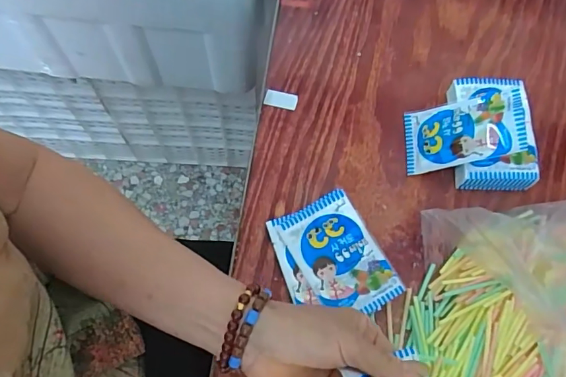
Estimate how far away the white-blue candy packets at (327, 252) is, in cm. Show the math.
Endpoints: (317, 199), (371, 314)
Actual size ~ 11.2 cm
Size in the image = sqrt((371 - 317)**2 + (314 - 199)**2) = 127 px
Focal length ~ 460 px
Distance from the camera = focal length * actual size / size in the image = 460 * 11.2 / 127 = 40.6 cm
